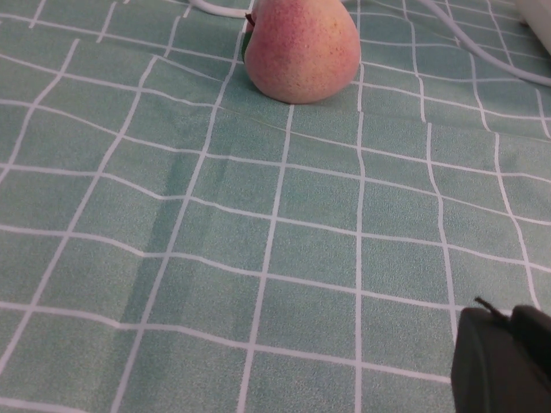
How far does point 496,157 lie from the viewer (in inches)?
13.55

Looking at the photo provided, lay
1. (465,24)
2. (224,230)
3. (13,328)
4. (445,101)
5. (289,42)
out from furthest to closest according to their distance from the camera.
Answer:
(465,24), (445,101), (289,42), (224,230), (13,328)

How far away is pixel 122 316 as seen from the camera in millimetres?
213

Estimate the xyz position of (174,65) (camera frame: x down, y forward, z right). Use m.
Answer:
(-0.093, 0.348, -0.066)

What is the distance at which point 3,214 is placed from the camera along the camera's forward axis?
0.237m

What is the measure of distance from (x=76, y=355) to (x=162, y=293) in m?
0.041

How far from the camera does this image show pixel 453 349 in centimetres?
23.0

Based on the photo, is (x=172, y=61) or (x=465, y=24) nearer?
(x=172, y=61)

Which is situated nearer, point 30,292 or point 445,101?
point 30,292

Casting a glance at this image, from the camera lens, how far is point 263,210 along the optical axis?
26.9 cm

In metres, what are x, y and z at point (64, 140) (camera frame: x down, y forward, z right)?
(-0.034, 0.277, -0.109)

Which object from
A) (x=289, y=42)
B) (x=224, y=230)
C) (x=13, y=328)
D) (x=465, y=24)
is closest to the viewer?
(x=13, y=328)

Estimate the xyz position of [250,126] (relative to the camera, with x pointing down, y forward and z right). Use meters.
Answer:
(-0.048, 0.315, -0.015)

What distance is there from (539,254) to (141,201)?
0.218 m

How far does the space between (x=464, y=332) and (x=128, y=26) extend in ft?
1.097

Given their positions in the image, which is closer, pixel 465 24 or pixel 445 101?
pixel 445 101

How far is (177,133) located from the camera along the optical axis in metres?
0.299

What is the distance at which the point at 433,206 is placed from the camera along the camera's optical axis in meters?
0.297

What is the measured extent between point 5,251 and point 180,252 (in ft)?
0.234

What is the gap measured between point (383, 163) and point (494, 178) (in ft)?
0.248

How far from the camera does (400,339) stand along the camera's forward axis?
0.229 m

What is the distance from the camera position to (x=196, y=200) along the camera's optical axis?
26.5cm

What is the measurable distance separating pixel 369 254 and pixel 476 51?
268 mm
